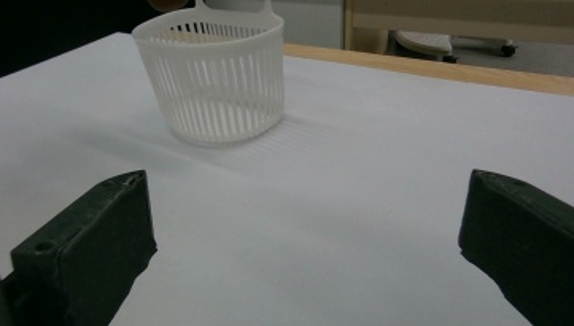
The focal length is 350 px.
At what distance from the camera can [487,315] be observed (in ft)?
0.583

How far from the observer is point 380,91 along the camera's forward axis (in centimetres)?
37.8

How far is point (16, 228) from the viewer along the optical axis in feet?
0.817

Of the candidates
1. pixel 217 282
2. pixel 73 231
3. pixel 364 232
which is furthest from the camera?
pixel 364 232

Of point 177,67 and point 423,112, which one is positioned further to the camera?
point 423,112

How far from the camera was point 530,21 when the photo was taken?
3.808 ft

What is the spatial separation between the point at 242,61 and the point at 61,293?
0.237 metres

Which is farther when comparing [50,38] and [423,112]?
[50,38]

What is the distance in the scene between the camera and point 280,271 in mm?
207

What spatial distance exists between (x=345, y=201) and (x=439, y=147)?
0.103 metres

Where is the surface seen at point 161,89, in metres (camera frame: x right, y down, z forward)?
(-0.111, -0.065, 0.302)

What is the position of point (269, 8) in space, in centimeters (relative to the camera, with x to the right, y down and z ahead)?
(-1.5, -13.4, 29.9)

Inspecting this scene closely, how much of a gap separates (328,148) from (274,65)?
0.085 metres

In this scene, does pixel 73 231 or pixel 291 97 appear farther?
pixel 291 97

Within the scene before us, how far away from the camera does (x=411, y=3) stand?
131.4 centimetres

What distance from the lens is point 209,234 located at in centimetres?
23.3

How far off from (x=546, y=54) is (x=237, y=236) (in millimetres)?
2107

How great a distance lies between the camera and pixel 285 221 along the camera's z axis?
23.8cm

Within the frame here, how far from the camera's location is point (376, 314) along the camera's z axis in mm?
182

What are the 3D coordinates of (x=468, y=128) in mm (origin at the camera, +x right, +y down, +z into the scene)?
(161, -31, 311)

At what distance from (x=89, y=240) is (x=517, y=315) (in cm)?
20.0

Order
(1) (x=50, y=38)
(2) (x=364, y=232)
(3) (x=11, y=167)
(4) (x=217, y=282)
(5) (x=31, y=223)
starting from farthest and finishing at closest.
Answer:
(1) (x=50, y=38) > (3) (x=11, y=167) > (5) (x=31, y=223) > (2) (x=364, y=232) > (4) (x=217, y=282)

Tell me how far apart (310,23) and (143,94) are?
1.262 meters
